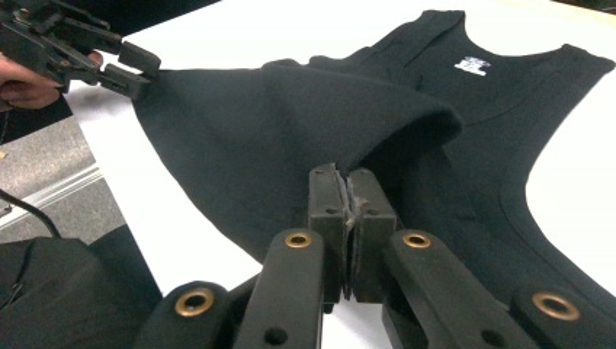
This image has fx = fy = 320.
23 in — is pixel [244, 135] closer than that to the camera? Yes.
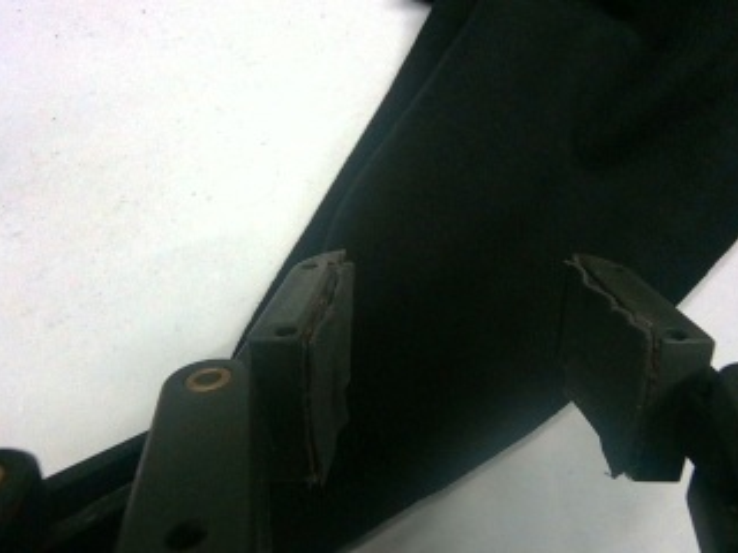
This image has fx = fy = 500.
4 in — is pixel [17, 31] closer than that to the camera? No.
